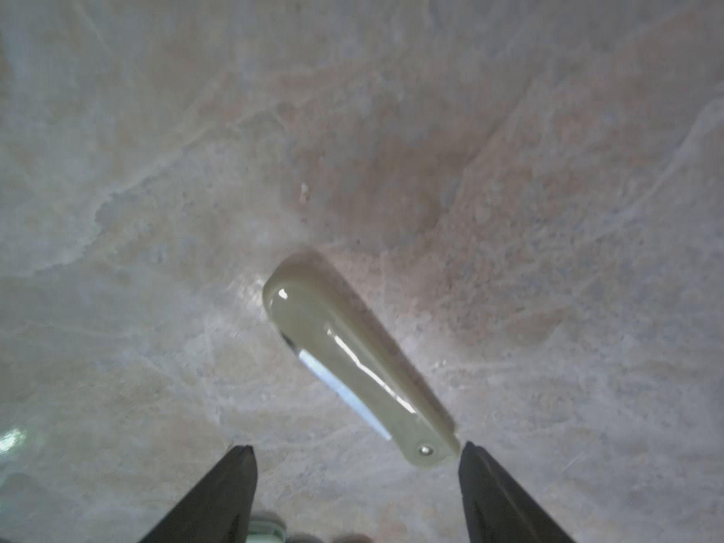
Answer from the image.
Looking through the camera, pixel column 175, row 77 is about 8.5 cm away.
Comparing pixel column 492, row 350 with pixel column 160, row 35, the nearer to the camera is pixel column 160, row 35.
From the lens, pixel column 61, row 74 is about 8.5 cm away.
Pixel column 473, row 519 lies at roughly 8.1 cm from the camera.
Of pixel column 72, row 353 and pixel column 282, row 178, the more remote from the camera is pixel column 72, row 353.
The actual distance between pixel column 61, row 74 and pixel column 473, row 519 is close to 16.2 cm.
